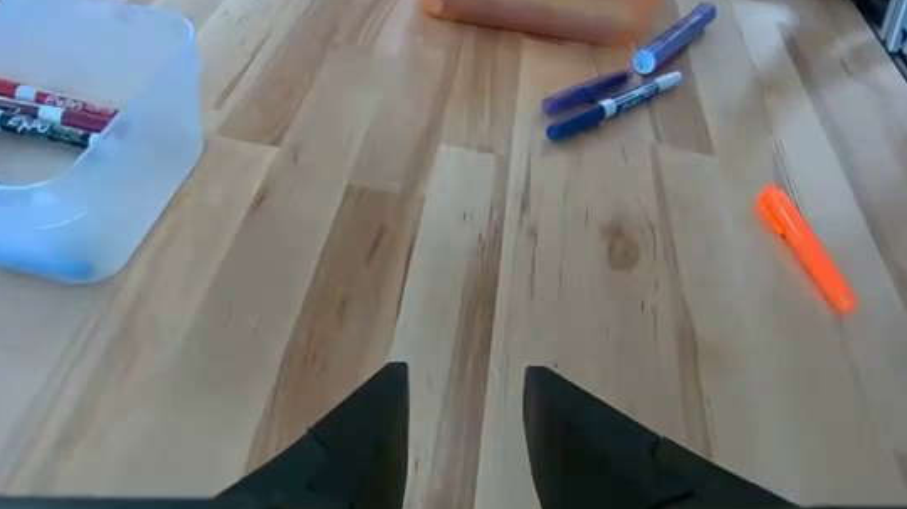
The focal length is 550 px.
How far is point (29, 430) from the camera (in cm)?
20.2
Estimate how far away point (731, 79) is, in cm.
41.4
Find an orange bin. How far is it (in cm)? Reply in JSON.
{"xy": [608, 26], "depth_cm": 40.8}
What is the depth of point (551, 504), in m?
0.090
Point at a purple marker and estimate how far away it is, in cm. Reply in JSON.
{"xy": [597, 89], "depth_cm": 37.4}
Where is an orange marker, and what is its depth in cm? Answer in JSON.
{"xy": [780, 212], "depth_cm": 31.2}
